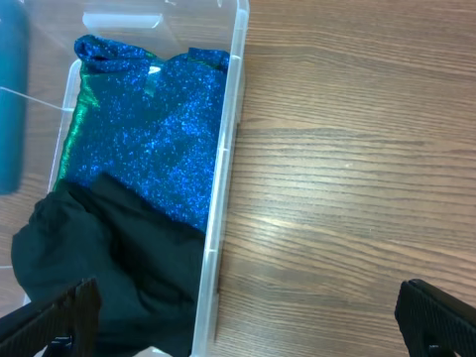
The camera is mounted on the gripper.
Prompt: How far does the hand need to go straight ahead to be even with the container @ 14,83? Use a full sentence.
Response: Only counting the approach direction, the container @ 14,83 is forward of the fingertip plane by 0.312 metres.

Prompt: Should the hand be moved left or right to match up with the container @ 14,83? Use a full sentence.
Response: To center on the container @ 14,83, the arm must translate left.

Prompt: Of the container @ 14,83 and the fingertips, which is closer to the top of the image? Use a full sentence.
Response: The container @ 14,83 is nearer the top of the image than the fingertips.

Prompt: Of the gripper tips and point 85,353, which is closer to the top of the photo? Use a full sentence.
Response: The gripper tips are nearer the top of the photo than point 85,353.

